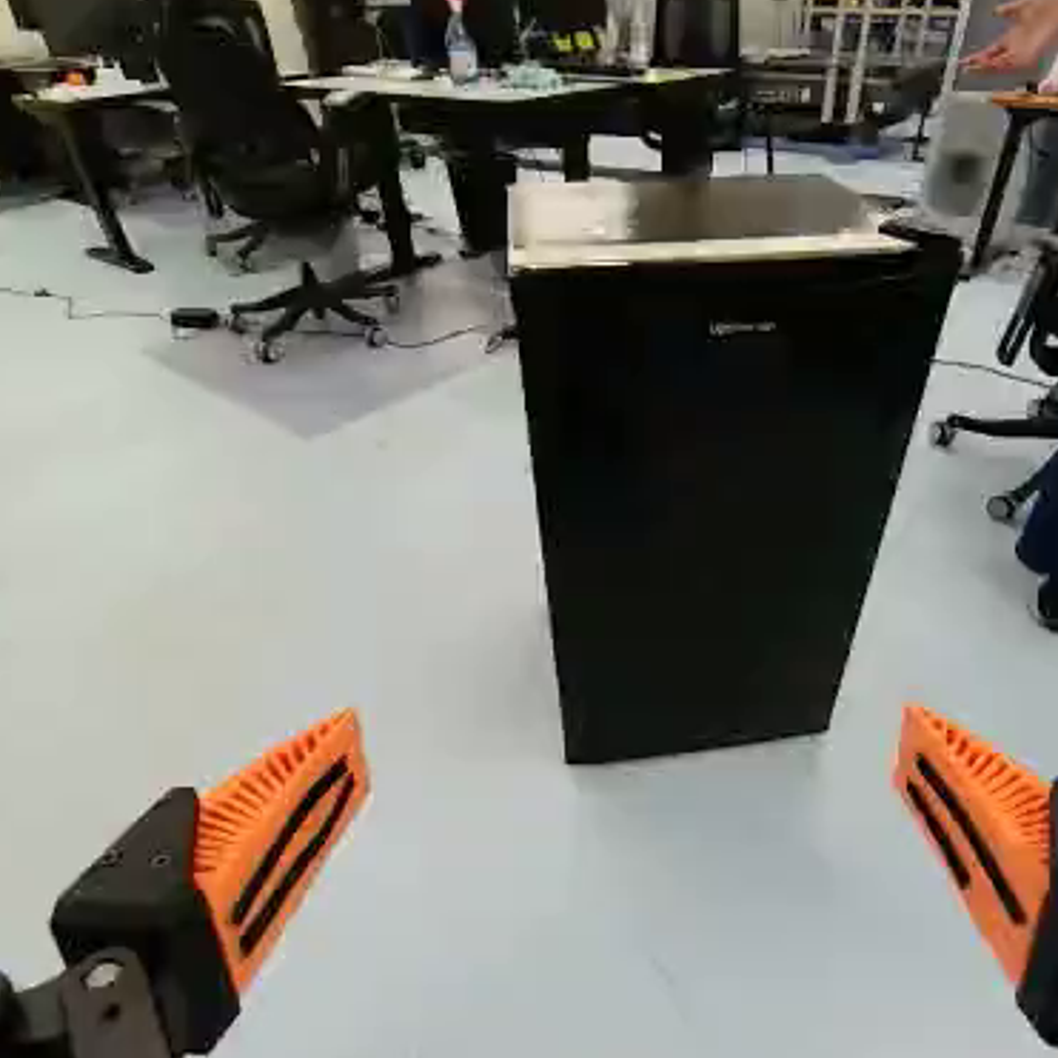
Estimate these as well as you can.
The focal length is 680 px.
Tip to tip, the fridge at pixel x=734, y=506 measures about 0.84 meters.
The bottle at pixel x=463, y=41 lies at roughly 2.06 meters from the camera.
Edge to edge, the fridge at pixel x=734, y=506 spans 0.45 meters.
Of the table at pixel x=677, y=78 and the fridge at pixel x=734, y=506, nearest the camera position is the fridge.
